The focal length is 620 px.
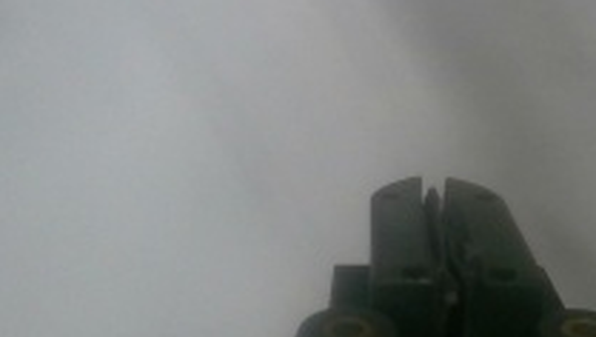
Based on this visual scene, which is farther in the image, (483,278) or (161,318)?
(161,318)

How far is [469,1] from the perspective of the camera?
0.579 feet

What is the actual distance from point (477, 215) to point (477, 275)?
1.6 cm

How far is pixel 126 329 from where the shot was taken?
0.177 meters

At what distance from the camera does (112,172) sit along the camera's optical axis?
0.598 feet

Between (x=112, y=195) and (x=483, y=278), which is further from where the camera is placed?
(x=112, y=195)

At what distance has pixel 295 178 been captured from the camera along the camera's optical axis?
0.176 meters

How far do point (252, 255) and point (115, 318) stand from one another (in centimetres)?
4.2

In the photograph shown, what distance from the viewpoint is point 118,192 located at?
181mm

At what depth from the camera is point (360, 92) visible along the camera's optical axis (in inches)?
6.97

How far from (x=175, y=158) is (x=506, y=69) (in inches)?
3.83

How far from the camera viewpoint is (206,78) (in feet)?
0.598

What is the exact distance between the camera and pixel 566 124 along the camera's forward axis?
170 mm

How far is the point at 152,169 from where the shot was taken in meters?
0.181

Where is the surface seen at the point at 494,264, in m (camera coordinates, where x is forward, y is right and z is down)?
(0.077, 0.025, 0.012)

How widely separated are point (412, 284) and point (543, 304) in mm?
16

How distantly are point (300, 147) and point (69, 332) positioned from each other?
0.271 ft

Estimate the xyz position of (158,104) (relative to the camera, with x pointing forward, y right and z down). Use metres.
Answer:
(0.183, -0.039, -0.018)

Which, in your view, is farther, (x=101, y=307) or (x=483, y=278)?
(x=101, y=307)

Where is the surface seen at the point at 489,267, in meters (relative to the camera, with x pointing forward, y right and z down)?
(0.076, 0.024, 0.013)

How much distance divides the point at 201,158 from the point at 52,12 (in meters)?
0.060
